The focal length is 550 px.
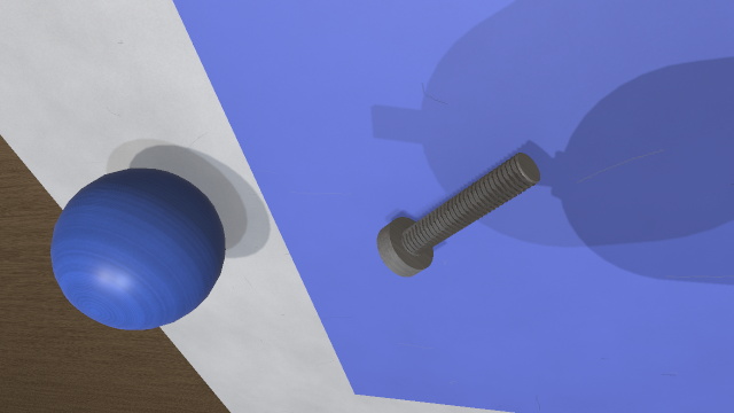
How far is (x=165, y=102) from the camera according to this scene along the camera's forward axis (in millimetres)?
216

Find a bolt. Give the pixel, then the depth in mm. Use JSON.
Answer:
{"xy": [453, 216], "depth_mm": 194}

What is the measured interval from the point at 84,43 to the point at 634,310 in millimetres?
241

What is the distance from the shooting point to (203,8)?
7.16 inches

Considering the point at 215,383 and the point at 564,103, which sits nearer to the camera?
the point at 564,103

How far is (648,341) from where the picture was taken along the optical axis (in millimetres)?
236

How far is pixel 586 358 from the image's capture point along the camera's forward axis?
10.03 inches

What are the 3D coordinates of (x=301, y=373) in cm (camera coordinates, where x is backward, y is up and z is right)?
(-33.8, -10.3, -4.1)

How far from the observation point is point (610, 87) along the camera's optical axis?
0.541 ft

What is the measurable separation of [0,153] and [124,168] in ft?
6.157

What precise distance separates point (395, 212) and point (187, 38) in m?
0.101

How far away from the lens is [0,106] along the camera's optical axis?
0.795ft

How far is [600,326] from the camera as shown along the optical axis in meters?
0.237

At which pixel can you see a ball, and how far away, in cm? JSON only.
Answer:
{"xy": [138, 248], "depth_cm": 19.7}

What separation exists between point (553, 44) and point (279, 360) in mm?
249

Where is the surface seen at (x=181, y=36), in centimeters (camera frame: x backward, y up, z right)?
(-19.3, 6.0, -6.5)

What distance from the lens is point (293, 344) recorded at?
0.317 metres

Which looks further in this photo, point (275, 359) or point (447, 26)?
point (275, 359)

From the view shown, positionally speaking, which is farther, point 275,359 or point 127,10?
point 275,359
